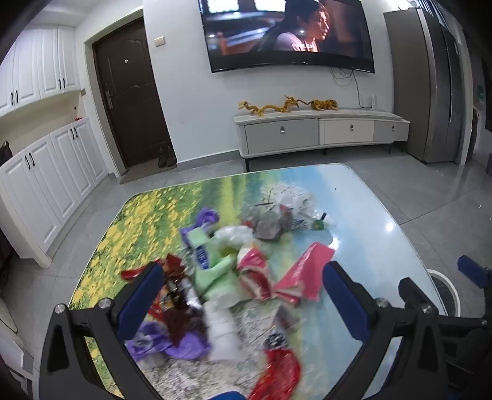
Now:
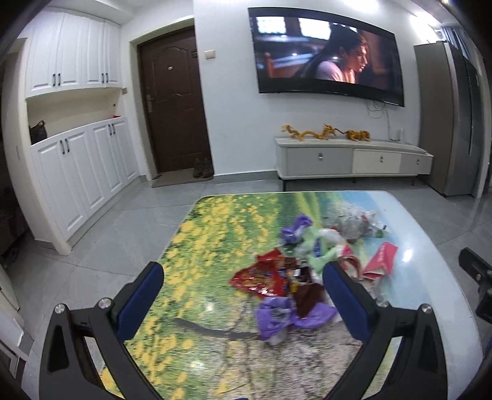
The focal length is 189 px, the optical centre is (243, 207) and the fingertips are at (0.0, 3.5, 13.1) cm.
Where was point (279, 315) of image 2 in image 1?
[140, 341]
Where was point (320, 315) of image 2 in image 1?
[190, 348]
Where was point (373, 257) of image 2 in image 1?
[294, 265]
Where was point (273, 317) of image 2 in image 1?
[135, 342]
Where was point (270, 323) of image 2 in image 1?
[132, 347]
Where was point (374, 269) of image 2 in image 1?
[288, 288]
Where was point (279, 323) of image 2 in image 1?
[143, 349]
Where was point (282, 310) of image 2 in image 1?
[143, 337]
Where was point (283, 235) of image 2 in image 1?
[184, 236]
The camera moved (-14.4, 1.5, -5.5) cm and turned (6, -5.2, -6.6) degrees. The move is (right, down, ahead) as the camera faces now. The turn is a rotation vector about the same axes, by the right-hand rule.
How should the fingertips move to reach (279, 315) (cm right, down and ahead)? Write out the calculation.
In image 1: (140, 341)
Lens distortion: too large to triangulate
Estimated depth ≈ 18.0 cm
Right of the camera ≈ 3.9 cm
Down from the camera ≈ 11.9 cm
From the fingertips = (right, down, depth) - fingertips = (3.9, 11.9, 18.0) - (0.0, 3.5, 13.1) = (3.9, 8.4, 4.9) cm
Would closing now pinch that exact spot? no
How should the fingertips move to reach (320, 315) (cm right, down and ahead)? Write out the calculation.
In image 1: (190, 348)
Lens distortion: too large to triangulate
Estimated depth ≈ 18.2 cm
Right of the camera ≈ 9.0 cm
Down from the camera ≈ 12.6 cm
From the fingertips = (right, down, depth) - fingertips = (9.0, 12.6, 18.2) - (0.0, 3.5, 13.1) = (9.0, 9.1, 5.1) cm
Would closing now pinch that exact spot? no
